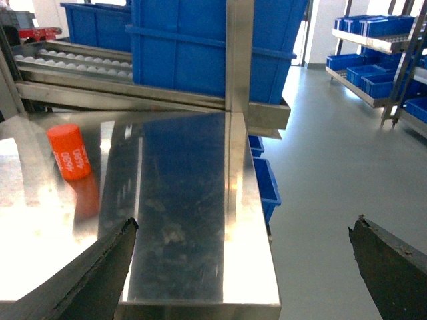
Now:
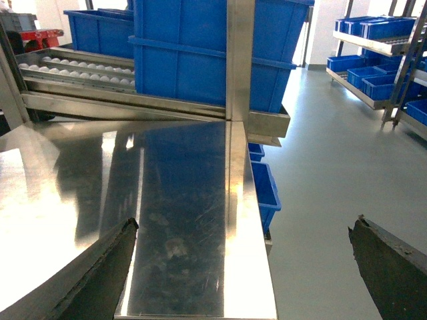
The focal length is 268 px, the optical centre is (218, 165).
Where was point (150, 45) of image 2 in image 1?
[148, 34]
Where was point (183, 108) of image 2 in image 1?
[182, 99]
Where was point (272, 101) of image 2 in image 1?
[272, 92]
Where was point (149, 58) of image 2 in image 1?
[146, 48]
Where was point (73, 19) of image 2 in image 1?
[70, 12]
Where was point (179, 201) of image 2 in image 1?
[177, 188]
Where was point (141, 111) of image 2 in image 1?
[138, 102]
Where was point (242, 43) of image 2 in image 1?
[242, 31]
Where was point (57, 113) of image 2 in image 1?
[52, 104]
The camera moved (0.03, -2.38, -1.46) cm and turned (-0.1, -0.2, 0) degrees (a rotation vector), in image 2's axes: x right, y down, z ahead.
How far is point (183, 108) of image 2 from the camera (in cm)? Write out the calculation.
Same point in image 1: (182, 99)
Lens distortion: small
With the camera's turn undone = (182, 99) rotated by (0.1, 0.2, 0) degrees = (183, 99)
Parallax in y = 99 − 108 = -9 px, too small to triangulate
Estimated depth ≈ 78.4 cm
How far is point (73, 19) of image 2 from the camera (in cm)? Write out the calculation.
Same point in image 1: (70, 12)
Lens distortion: small
With the camera's turn undone = (70, 12) rotated by (0.1, 0.2, 0) degrees = (71, 12)
Parallax in y = 12 − 19 = -7 px, too small to triangulate
Estimated depth ≈ 111.2 cm
